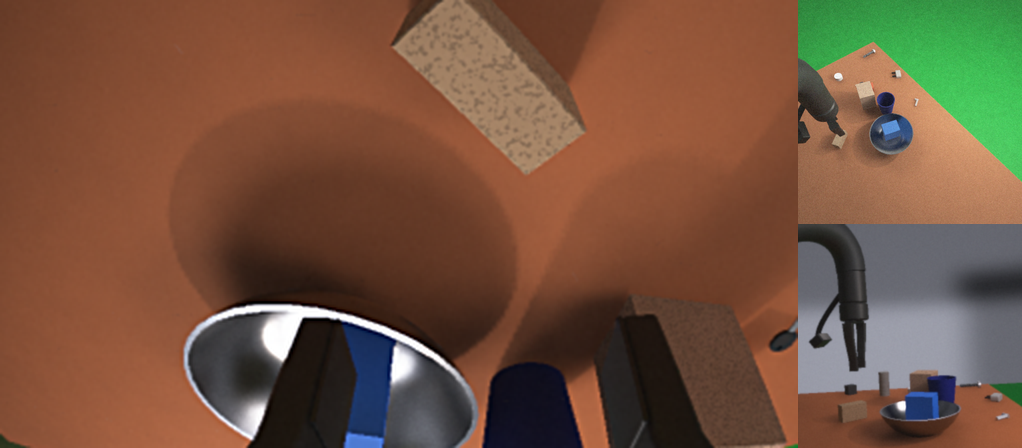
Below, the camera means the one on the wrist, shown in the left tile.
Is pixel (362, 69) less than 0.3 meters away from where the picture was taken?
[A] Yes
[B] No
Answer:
A
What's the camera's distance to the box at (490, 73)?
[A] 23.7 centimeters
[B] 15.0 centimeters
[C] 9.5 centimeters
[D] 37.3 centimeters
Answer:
B
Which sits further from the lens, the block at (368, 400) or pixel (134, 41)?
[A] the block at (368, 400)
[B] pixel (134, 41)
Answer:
A
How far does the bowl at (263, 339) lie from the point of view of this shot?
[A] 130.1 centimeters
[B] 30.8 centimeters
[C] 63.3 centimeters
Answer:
B
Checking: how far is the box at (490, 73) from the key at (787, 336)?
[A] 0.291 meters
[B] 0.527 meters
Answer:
A
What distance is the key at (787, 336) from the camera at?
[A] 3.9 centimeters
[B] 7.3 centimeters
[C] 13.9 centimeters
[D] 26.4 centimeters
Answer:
D
